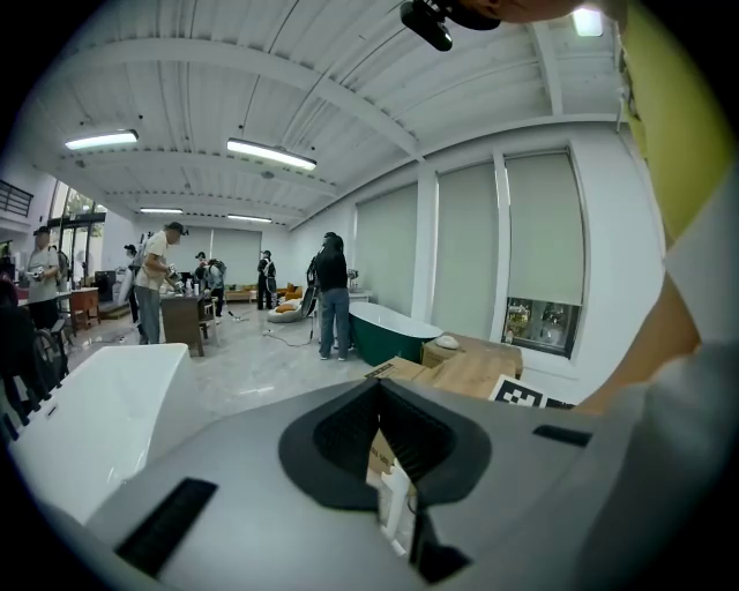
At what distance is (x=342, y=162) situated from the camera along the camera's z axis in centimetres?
243.0

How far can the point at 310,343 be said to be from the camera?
252.0cm

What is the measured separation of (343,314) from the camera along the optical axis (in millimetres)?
2067

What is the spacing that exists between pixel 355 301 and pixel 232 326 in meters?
2.53

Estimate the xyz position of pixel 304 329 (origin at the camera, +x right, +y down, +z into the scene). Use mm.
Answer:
(-1304, 676, 3139)

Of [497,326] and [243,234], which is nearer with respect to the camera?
[497,326]

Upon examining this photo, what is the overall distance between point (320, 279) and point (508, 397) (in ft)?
6.69

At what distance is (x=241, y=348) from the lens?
2.05m

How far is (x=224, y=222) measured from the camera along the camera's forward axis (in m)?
3.86

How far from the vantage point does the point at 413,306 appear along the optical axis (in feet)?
7.60

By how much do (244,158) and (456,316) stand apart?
4.00m

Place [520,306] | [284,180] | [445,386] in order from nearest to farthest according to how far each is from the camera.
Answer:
[445,386] < [520,306] < [284,180]

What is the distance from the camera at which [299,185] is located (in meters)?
2.79

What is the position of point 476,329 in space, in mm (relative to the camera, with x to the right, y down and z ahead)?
(1208, 417, 1846)

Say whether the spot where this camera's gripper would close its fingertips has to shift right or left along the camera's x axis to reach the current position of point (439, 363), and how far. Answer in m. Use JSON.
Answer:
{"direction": "right", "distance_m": 0.509}

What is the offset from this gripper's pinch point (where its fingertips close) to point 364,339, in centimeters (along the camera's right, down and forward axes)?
(-11.3, 50.1, 194.3)

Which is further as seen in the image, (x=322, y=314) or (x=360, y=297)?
(x=360, y=297)

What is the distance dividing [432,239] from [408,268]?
22.53 inches

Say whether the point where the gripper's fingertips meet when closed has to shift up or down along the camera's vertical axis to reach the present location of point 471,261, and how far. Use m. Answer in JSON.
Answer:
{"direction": "up", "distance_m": 0.436}

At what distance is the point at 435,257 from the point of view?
2205mm

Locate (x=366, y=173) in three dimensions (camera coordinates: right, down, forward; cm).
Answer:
(-11.2, -209.1, 266.8)

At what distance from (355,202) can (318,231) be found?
59.70 inches

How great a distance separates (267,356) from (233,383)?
66.6cm

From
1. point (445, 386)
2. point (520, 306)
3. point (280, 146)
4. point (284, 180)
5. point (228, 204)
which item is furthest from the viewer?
point (228, 204)

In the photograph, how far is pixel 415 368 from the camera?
112.6 centimetres

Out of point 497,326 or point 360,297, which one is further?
point 360,297

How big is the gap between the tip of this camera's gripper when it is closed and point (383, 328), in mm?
1742
